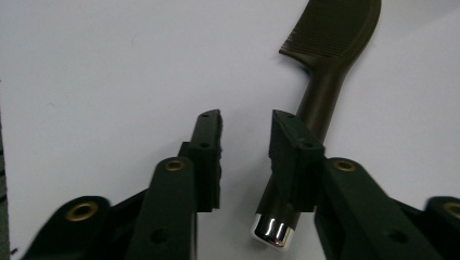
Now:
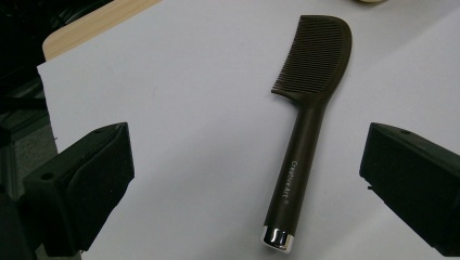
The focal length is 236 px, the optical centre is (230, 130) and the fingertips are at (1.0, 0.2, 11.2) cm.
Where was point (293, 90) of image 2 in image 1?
[306, 52]
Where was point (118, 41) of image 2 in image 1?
out of view
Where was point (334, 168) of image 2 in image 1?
[349, 149]
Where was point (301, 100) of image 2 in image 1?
[315, 64]
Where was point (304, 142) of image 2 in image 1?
[317, 113]
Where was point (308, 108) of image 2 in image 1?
[324, 74]
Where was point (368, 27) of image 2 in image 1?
out of view
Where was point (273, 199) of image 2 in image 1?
[271, 181]
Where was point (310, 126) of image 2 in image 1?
[325, 95]
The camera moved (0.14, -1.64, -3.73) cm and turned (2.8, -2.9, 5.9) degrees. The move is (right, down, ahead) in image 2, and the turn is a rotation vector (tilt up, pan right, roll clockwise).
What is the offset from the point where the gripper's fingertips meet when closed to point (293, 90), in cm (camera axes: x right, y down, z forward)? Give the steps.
Match in image 1: (306, 52)
Lens distortion: small
Corrected for the turn = (306, 52) rotated by (-2.8, 2.9, -5.9) degrees = (310, 55)
Disparity in y = 55 - 90 = -35 px
Pixels from centre = 55 - 130 = -75 px
Depth = (focal length × move down - pixels from centre × move ahead) / disparity = (236 × (-1.64) - (-75) × (-3.73)) / (-35) = (-387.04 - 279.75) / (-35) = -666.79 / (-35) = 19.1 cm
Right of the camera = (x - centre x) × depth / focal length = (293 - 230) × 19.1 / 236 = 5.1 cm
Down from the camera = (y - centre y) × depth / focal length = (90 - 130) × 19.1 / 236 = -3.2 cm
From the fingertips = (right, down, depth) - fingertips = (5.1, -3.2, 19.1) - (1.0, 0.2, 11.2) = (4.1, -3.4, 7.9) cm
If I closed now, would that point be between the fingertips? no
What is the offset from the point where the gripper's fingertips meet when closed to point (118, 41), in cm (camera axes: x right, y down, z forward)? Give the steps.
Match in image 1: out of view, so can't triangulate
Depth by eye ≈ 27.2 cm
Right of the camera = (x - centre x) × depth / focal length = (118 - 230) × 27.2 / 236 = -12.9 cm
Down from the camera = (y - centre y) × depth / focal length = (41 - 130) × 27.2 / 236 = -10.3 cm
From the fingertips = (right, down, depth) - fingertips = (-12.9, -10.3, 27.2) - (1.0, 0.2, 11.2) = (-13.9, -10.5, 16.0) cm
If I closed now, would that point be between the fingertips? no
